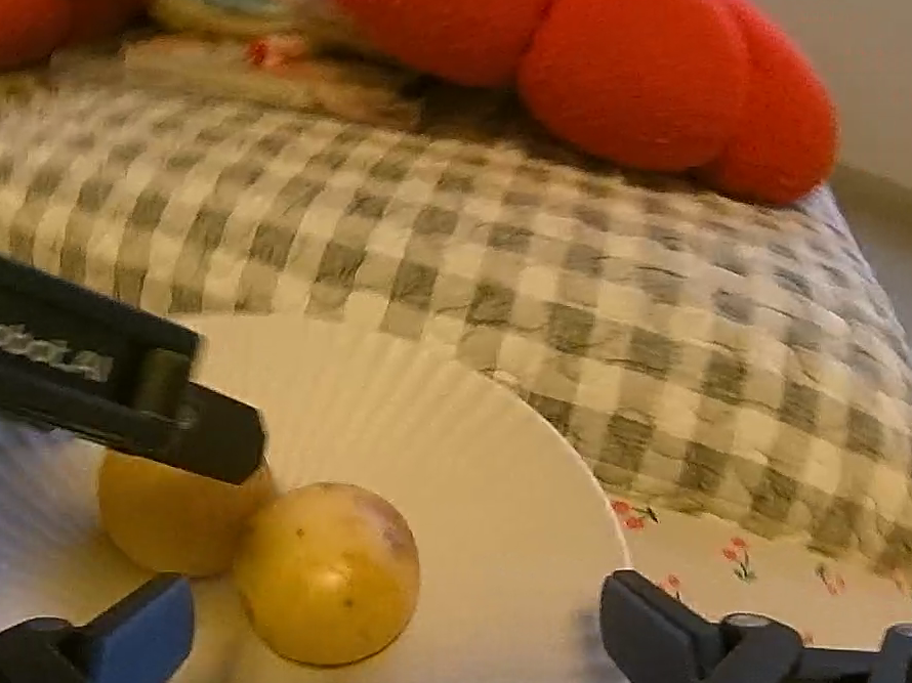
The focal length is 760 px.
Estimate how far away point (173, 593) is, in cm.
11.4
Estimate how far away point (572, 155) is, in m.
0.389
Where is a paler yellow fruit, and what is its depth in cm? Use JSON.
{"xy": [326, 571], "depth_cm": 18.7}
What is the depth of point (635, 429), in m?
0.272
